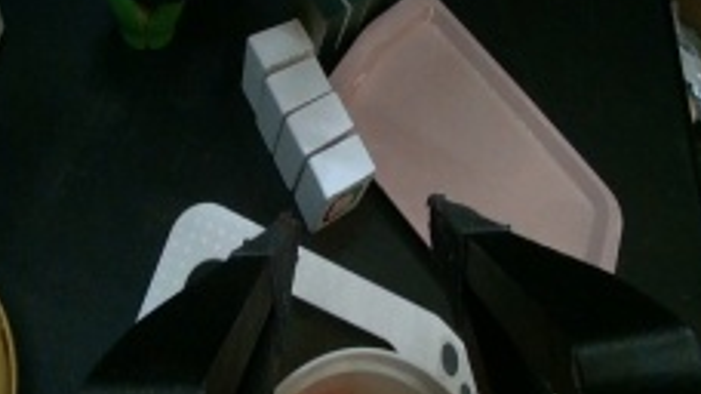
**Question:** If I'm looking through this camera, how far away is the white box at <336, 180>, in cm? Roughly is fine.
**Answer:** 25 cm.

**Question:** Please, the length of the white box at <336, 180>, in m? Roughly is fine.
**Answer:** 0.05 m.

